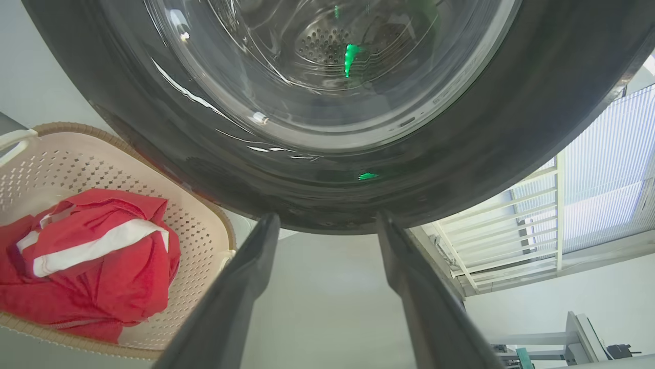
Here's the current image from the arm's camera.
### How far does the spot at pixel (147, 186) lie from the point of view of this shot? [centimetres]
about 40.1 cm

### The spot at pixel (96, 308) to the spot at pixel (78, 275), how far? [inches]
about 1.9 in

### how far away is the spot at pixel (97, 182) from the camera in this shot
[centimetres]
about 37.7 cm

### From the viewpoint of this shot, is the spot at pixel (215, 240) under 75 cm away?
yes

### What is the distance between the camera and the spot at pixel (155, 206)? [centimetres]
about 32.5 cm

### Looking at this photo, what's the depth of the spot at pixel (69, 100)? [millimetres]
about 356 mm

